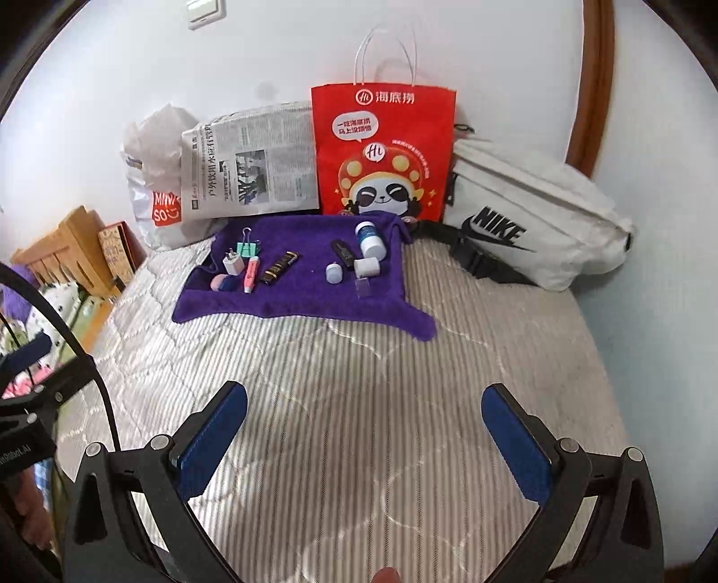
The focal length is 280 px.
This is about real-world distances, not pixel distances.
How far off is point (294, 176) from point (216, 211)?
15.6 cm

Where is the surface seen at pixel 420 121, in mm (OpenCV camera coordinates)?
(87, -292, 360)

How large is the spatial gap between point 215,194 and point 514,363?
56.0 centimetres

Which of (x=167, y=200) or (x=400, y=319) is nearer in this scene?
(x=400, y=319)

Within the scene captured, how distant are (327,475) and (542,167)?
49.4cm

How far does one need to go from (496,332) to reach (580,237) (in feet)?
0.657

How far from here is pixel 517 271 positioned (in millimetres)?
404

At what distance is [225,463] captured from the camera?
236 millimetres

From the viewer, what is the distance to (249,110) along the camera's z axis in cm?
39.9

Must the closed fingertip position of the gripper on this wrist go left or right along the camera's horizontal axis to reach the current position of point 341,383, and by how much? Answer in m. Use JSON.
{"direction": "left", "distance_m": 0.029}

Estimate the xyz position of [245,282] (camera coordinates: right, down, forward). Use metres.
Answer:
(-0.188, -0.035, 0.401)

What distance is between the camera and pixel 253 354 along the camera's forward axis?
33.4 cm

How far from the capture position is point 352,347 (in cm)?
34.0

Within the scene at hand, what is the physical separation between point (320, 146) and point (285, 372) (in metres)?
0.360

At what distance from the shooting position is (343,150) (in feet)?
1.338

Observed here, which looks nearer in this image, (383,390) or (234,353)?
(383,390)

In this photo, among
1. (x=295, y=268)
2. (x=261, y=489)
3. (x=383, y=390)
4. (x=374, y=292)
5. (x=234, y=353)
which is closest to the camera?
(x=261, y=489)

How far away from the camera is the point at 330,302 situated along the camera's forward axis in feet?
1.137

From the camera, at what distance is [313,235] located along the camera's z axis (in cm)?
48.9

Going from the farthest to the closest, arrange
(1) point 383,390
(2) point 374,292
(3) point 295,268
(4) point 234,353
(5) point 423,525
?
(3) point 295,268 → (2) point 374,292 → (4) point 234,353 → (1) point 383,390 → (5) point 423,525

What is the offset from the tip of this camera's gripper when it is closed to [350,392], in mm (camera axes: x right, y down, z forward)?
(-18, 62, 170)

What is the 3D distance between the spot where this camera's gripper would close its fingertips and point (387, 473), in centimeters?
17.1

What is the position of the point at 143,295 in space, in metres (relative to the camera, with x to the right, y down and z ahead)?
(-0.439, -0.020, 0.414)

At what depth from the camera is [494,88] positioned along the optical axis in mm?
359

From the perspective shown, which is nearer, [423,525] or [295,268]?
[423,525]

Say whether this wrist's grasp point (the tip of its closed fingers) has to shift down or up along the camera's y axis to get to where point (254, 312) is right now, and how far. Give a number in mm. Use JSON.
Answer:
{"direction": "up", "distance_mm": 26}

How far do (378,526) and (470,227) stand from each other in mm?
459
